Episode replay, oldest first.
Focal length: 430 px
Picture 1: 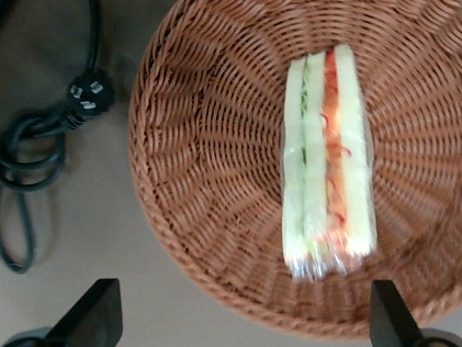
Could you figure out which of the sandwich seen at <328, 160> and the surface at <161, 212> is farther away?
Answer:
The surface at <161, 212>.
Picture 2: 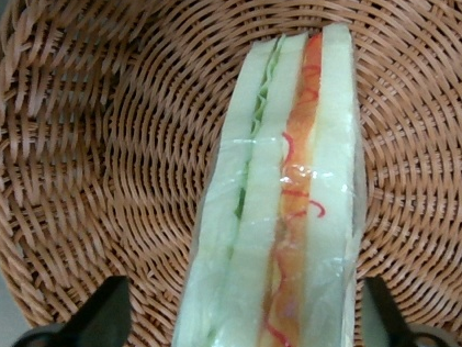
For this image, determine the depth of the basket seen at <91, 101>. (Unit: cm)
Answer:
22.9 centimeters.
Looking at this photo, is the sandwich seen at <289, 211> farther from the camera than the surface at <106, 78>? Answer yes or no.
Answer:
No.
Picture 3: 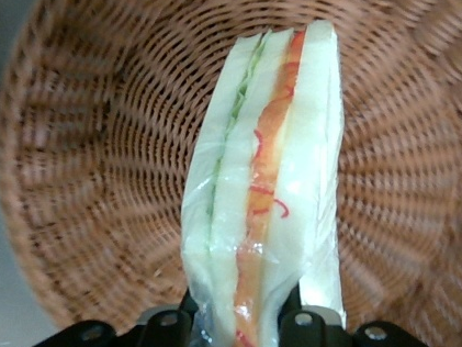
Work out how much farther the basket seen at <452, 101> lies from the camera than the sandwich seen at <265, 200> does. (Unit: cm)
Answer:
7.6 centimeters.
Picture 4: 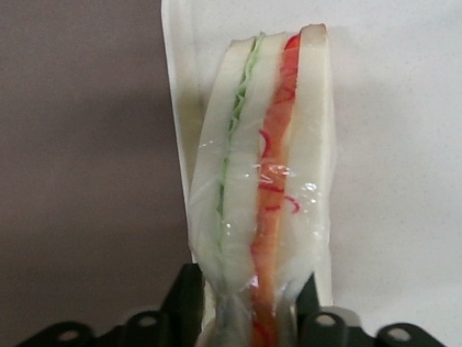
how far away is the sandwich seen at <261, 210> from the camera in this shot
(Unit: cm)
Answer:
13.5 centimeters.
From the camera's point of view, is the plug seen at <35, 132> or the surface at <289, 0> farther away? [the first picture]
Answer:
The plug seen at <35, 132>.
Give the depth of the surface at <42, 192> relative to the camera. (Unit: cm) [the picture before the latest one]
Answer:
25.6 centimeters.
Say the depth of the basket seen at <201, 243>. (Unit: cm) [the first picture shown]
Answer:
35.2 centimeters.
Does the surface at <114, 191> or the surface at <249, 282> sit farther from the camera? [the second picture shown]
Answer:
The surface at <114, 191>.
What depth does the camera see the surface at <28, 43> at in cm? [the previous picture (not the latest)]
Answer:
22.2 centimeters.
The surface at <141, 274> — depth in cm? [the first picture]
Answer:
42.6 centimeters.
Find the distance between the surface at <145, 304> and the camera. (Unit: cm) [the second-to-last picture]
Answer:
28.1 centimeters.
